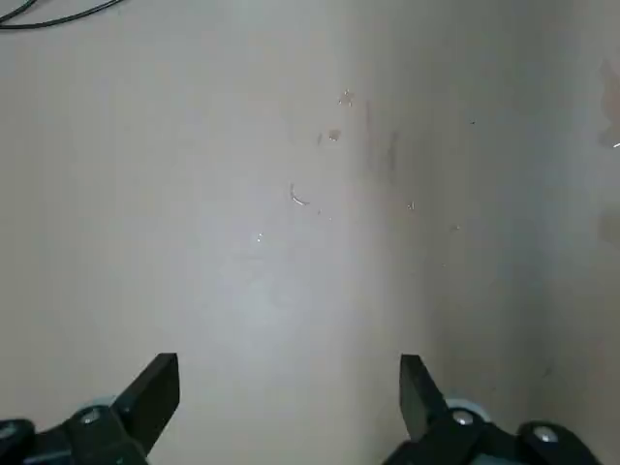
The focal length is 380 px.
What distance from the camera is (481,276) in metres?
0.554

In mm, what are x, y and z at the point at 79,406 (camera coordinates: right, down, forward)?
(-395, 287, 634)

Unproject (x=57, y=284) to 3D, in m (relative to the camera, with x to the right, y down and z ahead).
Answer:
(-0.407, 0.074, 0.597)

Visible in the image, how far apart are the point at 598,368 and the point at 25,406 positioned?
933 mm

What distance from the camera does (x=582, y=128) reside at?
0.509 meters

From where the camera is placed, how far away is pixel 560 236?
537 mm

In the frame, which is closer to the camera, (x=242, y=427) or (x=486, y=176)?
(x=486, y=176)

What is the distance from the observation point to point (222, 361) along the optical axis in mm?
605

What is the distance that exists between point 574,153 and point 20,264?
84.7 cm

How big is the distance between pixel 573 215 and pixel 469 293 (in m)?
0.181

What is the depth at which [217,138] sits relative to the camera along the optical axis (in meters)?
0.544

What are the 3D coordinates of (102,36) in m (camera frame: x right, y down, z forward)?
(-0.298, -0.287, 0.529)

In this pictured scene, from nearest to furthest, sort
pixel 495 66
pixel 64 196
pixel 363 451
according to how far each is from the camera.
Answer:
pixel 495 66
pixel 64 196
pixel 363 451

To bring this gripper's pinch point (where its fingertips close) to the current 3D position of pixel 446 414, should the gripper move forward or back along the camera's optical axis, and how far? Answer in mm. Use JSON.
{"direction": "back", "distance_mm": 57}

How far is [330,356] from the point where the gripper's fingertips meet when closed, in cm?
45.8

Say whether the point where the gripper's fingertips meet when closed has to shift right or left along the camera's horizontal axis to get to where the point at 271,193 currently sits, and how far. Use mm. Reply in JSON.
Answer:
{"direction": "left", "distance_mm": 50}

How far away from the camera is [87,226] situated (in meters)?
0.578

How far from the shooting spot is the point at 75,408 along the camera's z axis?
0.635 m

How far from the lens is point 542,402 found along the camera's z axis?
22.88 inches

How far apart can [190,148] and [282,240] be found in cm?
19.1

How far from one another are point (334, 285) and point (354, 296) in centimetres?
3.5

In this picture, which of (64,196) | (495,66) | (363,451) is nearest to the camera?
(495,66)

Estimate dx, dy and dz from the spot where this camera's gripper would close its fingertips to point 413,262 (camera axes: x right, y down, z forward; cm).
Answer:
(15.8, -1.5, 40.1)

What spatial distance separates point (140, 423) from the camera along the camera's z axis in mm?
112

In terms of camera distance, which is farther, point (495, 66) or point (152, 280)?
point (152, 280)

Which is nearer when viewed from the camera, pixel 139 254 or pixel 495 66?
pixel 495 66

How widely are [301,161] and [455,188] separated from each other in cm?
22.3
